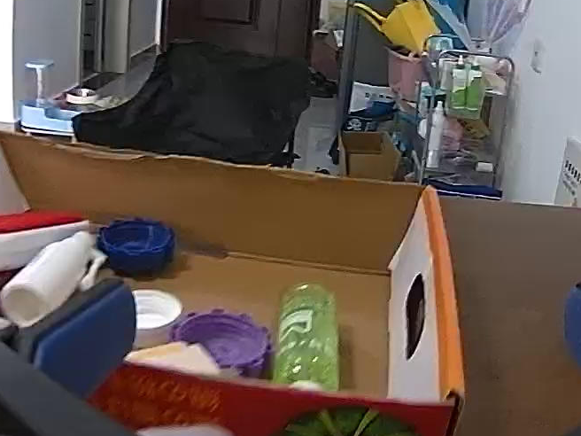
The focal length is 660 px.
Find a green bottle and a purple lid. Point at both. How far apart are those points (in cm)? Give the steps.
Green bottle: at (307, 333), depth ≈ 32.8 cm
Purple lid: at (223, 333), depth ≈ 34.9 cm
Difference in the image plane ≈ 4.9 cm
Depth difference = 34.9 - 32.8 = 2.1 cm
Straight-line distance = √(difference in the image plane² + depth difference²) = √(4.9² + 2.1²) = 5.3 cm
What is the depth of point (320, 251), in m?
0.462
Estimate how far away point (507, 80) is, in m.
2.063
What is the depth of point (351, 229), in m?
0.456
